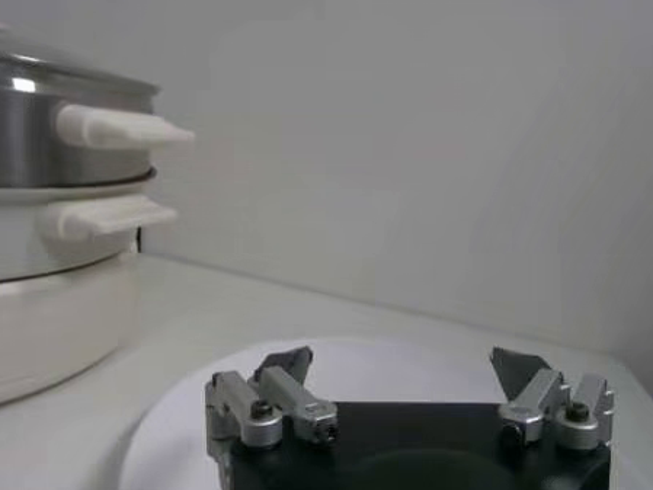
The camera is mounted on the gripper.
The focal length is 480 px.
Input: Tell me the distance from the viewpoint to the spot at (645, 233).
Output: About 50.2 centimeters from the camera.
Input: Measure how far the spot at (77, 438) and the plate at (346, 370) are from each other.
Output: They're about 20.1 centimeters apart.
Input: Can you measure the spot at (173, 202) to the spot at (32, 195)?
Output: Somewhere around 35.7 centimeters.
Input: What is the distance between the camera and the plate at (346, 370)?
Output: It's about 41.8 centimeters away.
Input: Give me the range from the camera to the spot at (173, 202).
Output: Around 65.3 centimeters.
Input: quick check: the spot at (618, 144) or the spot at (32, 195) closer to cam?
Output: The spot at (32, 195) sits closer.
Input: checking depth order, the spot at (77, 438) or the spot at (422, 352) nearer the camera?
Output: I'd say the spot at (77, 438).
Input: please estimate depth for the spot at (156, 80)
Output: The spot at (156, 80) sits about 64.2 centimeters away.
